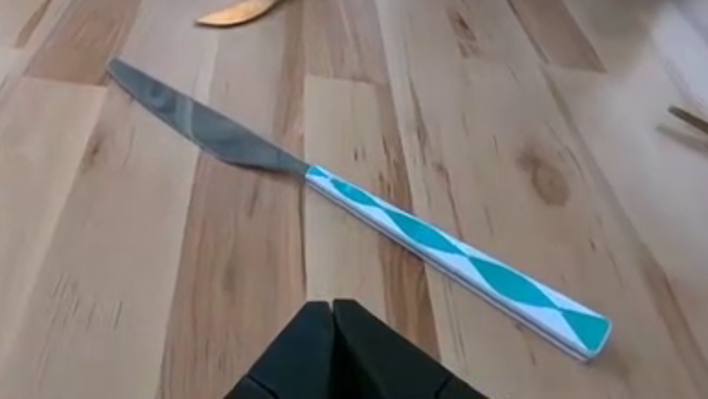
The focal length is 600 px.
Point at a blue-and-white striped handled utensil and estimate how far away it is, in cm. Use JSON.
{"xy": [565, 322], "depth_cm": 19.7}
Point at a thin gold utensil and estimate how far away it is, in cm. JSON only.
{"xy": [260, 6], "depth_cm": 33.2}
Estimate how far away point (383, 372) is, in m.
0.075
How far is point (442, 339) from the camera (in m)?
0.198
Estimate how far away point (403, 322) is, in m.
0.201
